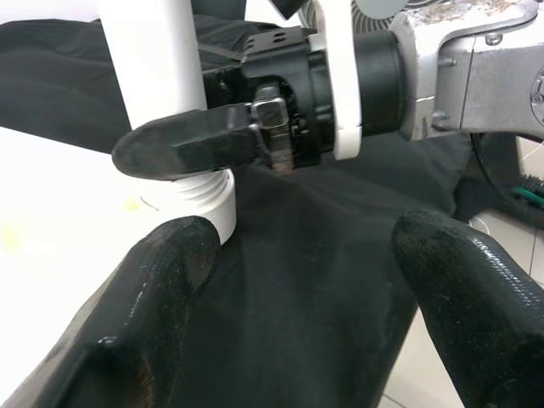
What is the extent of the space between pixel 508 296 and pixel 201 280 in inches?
2.74

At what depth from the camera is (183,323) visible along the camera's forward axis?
0.075m

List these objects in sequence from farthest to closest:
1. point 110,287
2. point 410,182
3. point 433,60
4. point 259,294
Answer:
1. point 410,182
2. point 259,294
3. point 433,60
4. point 110,287

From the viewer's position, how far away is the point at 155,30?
131 mm

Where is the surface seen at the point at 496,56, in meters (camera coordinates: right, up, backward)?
(0.082, 0.054, -0.126)

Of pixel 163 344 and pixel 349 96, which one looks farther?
pixel 349 96

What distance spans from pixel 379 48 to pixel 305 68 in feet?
0.102

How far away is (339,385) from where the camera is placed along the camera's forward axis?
5.82 inches

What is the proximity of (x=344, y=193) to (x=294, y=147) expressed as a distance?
4.58 inches

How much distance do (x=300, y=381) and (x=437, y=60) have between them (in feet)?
0.462

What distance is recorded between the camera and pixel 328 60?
130 millimetres

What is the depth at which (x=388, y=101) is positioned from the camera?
5.45 inches

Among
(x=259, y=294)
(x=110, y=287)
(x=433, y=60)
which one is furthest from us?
(x=259, y=294)

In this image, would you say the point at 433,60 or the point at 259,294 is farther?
the point at 259,294

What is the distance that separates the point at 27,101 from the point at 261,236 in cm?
24.4

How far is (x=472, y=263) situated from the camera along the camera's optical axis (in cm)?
6.8

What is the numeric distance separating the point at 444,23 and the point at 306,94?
0.184 feet

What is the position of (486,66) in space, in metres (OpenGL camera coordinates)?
(0.080, 0.051, -0.128)

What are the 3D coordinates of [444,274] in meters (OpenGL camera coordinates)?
(0.037, -0.016, -0.075)

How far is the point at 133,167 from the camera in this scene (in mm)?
144

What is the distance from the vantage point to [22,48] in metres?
0.371

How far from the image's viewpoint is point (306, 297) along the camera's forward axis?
7.03 inches

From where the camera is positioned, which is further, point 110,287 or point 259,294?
point 259,294
